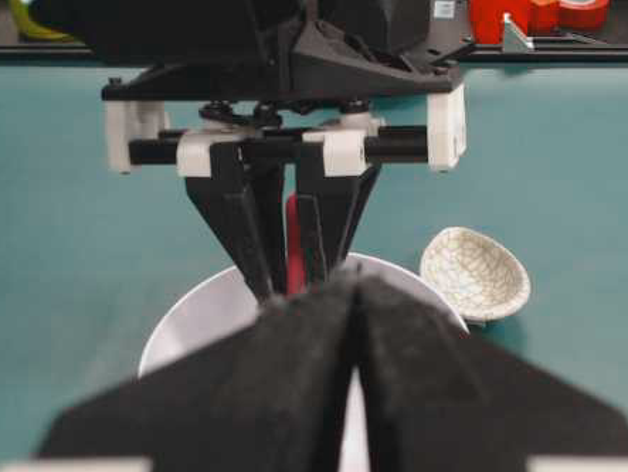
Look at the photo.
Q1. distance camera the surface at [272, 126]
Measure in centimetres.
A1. 33.2 cm

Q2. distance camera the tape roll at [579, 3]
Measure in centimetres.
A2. 76.7 cm

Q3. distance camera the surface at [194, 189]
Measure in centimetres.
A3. 32.1 cm

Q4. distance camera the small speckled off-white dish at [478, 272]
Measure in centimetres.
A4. 50.4 cm

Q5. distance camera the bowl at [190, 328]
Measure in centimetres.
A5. 44.5 cm

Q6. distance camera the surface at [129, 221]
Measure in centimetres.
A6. 56.6 cm

